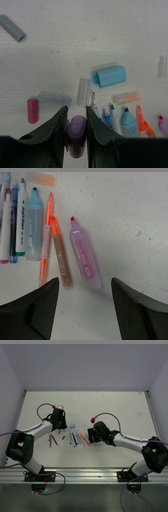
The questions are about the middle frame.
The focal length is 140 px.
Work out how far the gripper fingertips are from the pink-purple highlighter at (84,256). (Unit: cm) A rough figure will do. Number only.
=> 4
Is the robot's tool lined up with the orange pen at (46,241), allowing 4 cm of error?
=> No
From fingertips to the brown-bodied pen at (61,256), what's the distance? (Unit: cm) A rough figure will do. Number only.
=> 6
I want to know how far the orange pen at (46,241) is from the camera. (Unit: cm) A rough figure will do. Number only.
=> 20
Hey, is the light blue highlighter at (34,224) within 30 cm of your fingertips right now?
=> Yes
